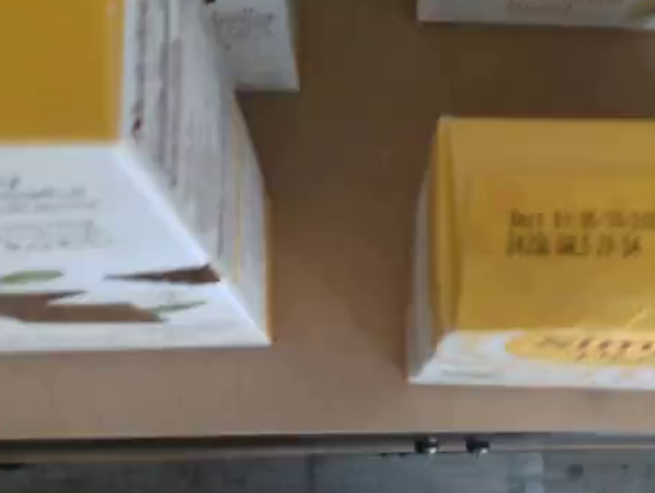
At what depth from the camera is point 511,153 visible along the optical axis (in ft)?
0.561

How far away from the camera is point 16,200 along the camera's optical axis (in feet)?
0.417

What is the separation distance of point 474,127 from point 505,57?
159mm

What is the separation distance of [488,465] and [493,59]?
29.23 inches

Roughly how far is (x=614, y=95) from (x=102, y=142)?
25.1 centimetres

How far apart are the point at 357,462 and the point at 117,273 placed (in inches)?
33.52

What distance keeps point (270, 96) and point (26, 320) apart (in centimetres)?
13.5

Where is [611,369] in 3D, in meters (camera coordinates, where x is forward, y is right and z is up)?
(0.209, 0.070, -0.030)

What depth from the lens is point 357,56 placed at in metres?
0.322

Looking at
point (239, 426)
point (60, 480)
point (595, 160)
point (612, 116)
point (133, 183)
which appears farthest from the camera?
point (60, 480)

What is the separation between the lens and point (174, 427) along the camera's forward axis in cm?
29.3

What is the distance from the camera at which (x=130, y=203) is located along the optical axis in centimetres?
13.2

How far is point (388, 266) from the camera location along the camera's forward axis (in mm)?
304

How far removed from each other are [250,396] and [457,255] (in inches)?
5.77

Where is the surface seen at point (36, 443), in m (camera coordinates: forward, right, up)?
(0.308, -0.101, -0.069)

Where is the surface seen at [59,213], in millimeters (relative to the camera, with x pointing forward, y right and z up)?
(134, -41, 5)

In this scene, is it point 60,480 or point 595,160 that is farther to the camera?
point 60,480

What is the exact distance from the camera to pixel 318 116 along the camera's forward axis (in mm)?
317

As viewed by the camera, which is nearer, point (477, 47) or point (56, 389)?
point (56, 389)

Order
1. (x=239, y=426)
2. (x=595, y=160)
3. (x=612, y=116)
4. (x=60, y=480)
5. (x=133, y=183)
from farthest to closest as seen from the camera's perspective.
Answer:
1. (x=60, y=480)
2. (x=612, y=116)
3. (x=239, y=426)
4. (x=595, y=160)
5. (x=133, y=183)

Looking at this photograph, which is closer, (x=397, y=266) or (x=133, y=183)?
(x=133, y=183)

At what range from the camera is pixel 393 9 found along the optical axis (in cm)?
32.6

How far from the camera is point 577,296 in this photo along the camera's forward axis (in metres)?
0.163
